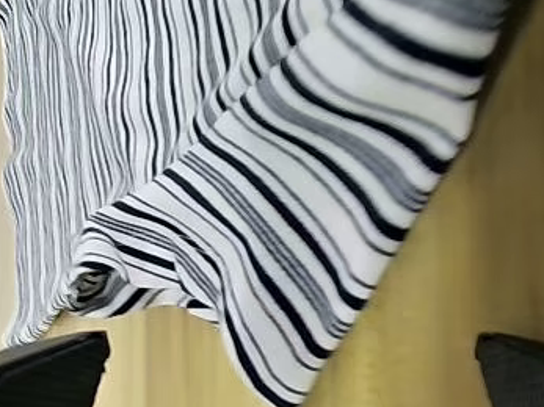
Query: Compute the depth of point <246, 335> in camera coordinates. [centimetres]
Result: Approx. 14.5 centimetres
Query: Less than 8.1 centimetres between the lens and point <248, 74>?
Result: Nope
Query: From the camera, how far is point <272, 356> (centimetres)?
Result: Approx. 14.0 centimetres
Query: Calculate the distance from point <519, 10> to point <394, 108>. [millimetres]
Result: Approx. 31 millimetres
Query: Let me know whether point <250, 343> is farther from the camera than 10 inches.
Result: Nope
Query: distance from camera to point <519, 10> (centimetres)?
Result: Approx. 10.8 centimetres
